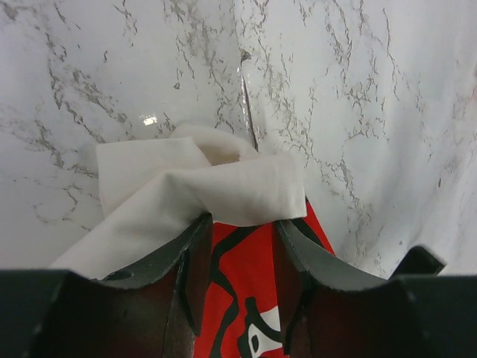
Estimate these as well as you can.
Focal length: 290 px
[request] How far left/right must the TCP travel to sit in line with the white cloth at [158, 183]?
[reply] 35 mm left
